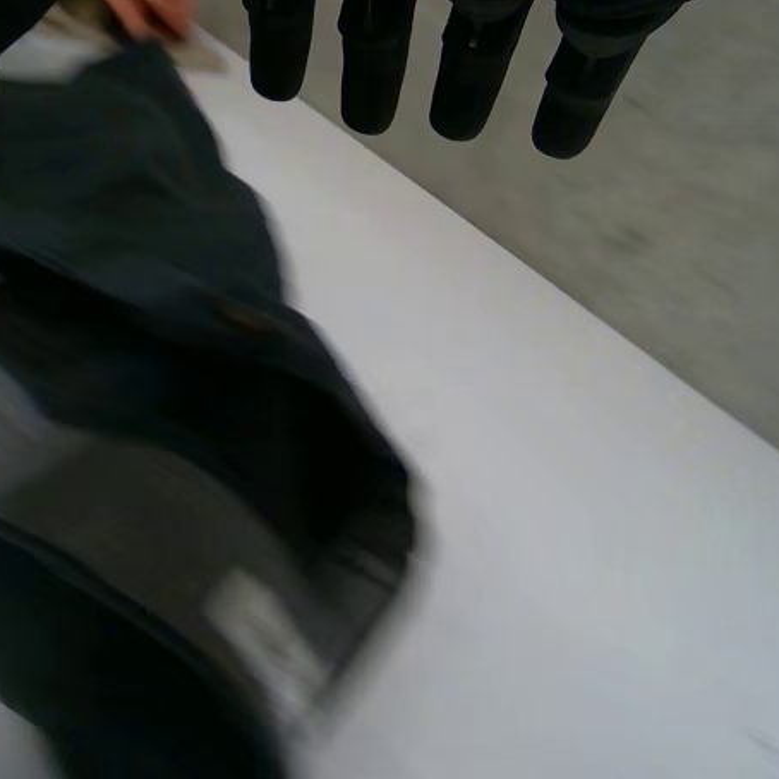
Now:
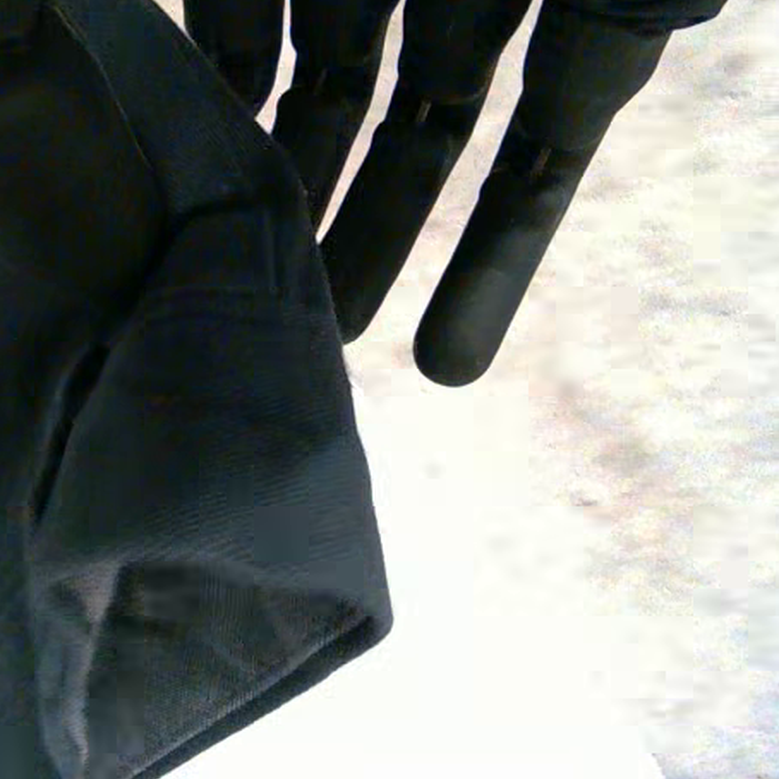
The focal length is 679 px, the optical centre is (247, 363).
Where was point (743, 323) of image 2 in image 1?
out of view
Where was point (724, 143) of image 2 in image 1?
out of view
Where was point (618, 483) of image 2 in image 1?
out of view
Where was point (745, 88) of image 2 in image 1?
out of view
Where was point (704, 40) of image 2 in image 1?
out of view
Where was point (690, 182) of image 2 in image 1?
out of view
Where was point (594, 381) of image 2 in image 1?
out of view
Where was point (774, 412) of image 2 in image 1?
out of view
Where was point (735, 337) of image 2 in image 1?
out of view
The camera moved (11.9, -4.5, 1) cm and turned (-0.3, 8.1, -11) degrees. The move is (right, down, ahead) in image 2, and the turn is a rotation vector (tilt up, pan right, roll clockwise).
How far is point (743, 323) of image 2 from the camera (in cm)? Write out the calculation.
Same point in image 1: out of view, so can't triangulate
Depth ≈ 51.1 cm
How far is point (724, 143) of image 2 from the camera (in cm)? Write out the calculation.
Same point in image 1: out of view, so can't triangulate
Depth ≈ 49.8 cm
